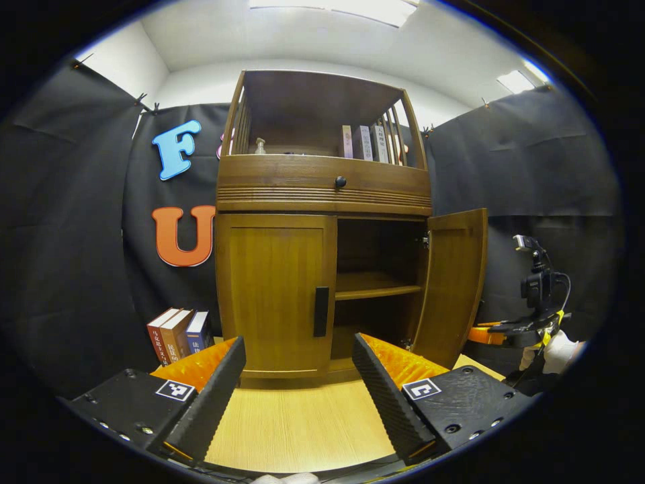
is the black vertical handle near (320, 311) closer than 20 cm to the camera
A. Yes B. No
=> B.
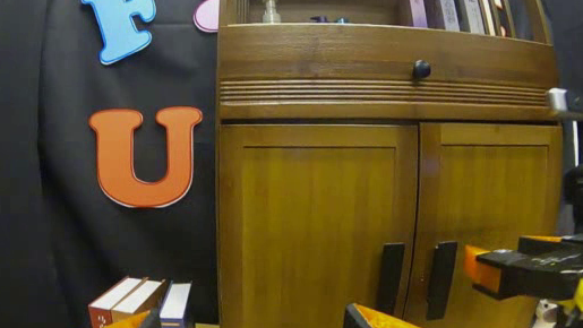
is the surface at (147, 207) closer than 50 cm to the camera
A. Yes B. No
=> B.
